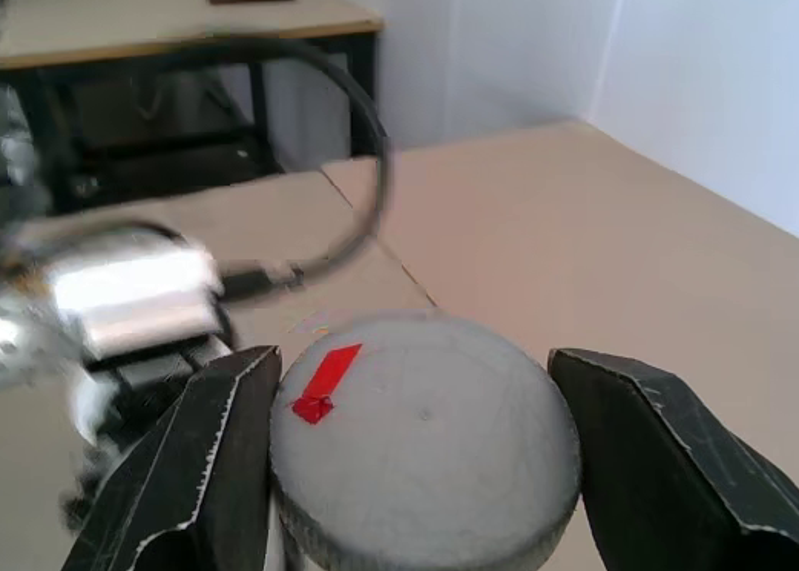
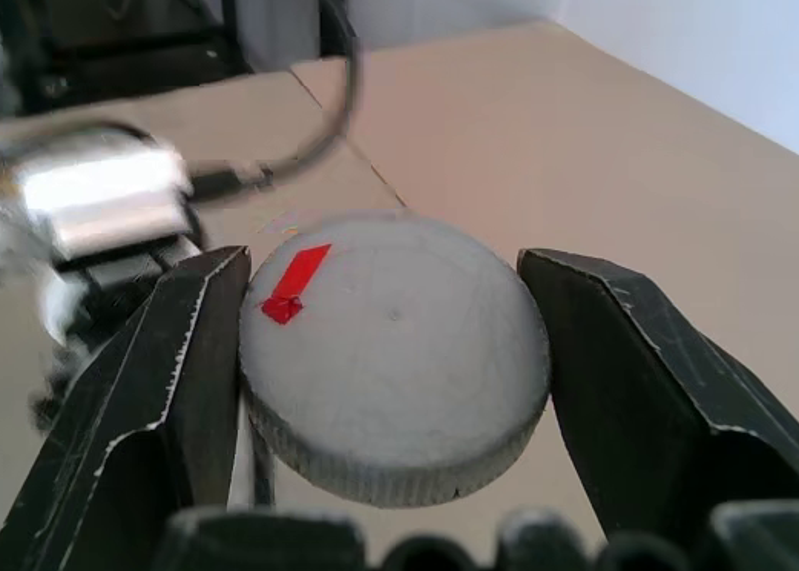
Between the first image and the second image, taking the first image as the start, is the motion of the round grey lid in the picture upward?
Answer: Yes
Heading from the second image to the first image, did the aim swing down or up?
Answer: Up
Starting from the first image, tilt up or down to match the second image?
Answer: Down
